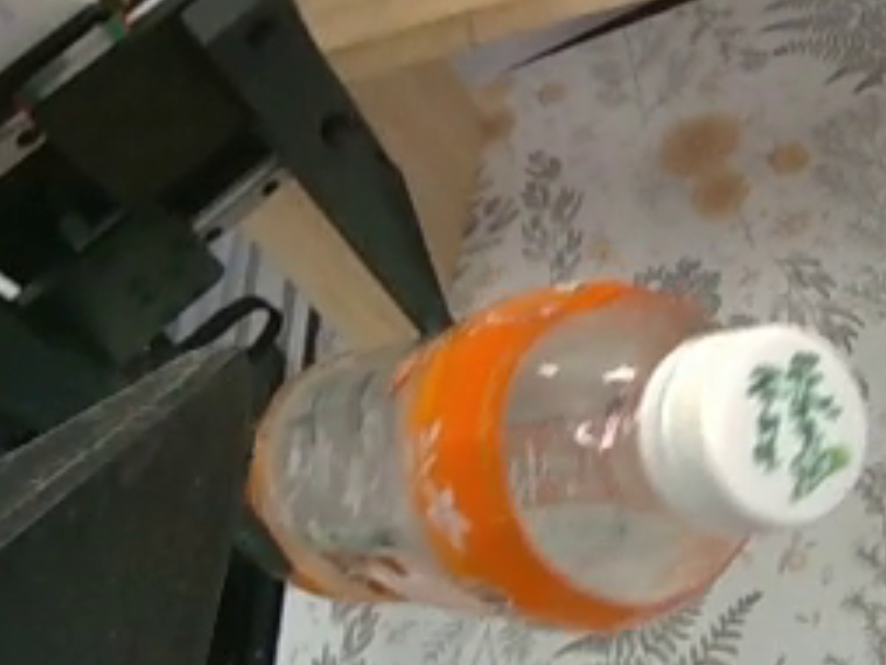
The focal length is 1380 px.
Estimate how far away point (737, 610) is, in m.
0.535
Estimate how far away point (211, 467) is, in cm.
13.3
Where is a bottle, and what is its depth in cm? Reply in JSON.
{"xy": [562, 463], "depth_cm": 21.6}
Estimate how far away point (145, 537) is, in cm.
11.6
